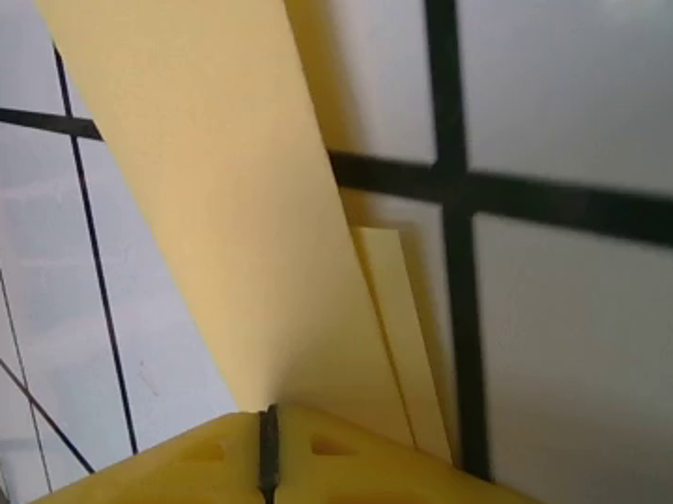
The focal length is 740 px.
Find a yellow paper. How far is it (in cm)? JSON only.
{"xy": [378, 245], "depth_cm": 7.6}
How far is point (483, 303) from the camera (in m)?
0.067
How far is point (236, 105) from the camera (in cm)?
8.7
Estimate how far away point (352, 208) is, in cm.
8.0
